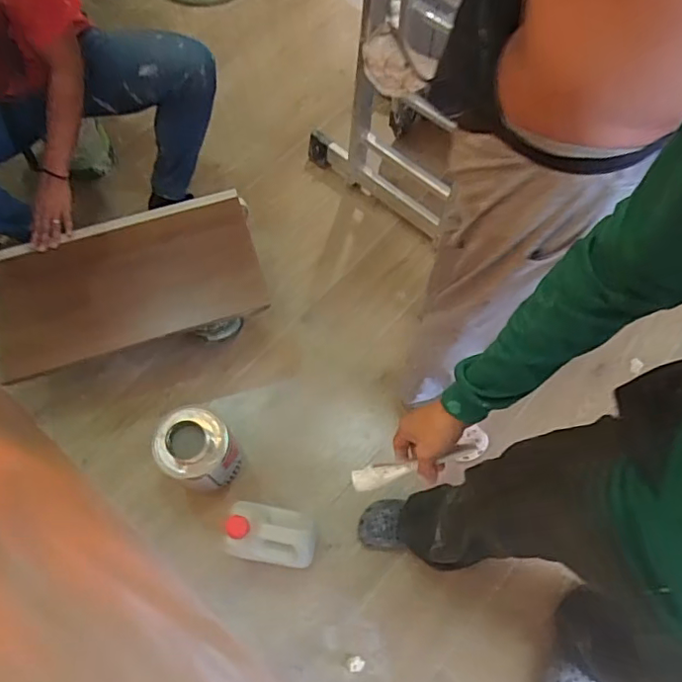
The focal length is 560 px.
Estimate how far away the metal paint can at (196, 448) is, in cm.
126.7
